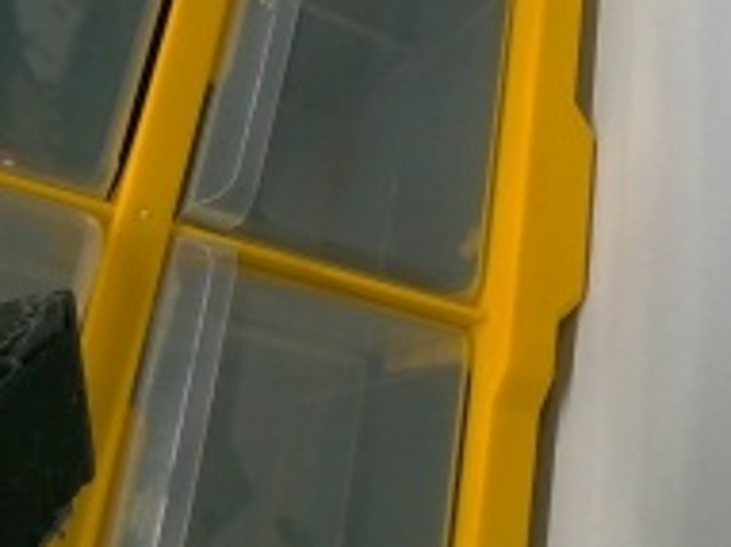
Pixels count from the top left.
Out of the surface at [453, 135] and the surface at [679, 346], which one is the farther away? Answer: surface at [453, 135]
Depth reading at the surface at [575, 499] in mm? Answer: 205
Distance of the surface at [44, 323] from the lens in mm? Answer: 86
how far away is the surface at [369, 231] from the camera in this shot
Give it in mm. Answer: 211
